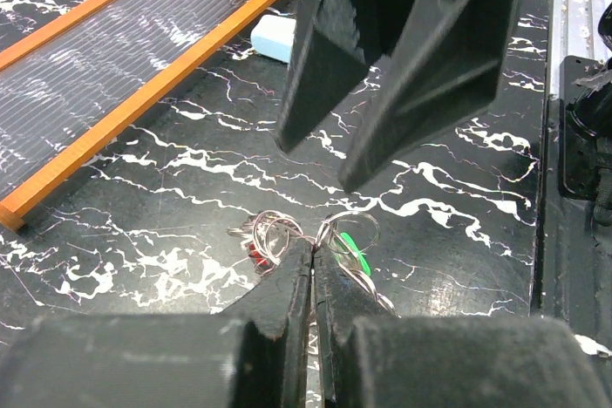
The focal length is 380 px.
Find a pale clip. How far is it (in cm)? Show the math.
Location: (272, 37)
Edge pixels: (268, 56), (275, 16)
Size in pixels = sqrt((275 - 268)**2 + (56 - 16)**2) = 41 px
Physical size ~ 4.5 cm
Distance from the camera = focal length * physical size / size in pixels = 380 * 4.5 / 41 = 41.7 cm
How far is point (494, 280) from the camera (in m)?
0.295
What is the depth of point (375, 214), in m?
0.325
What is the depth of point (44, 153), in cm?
35.4
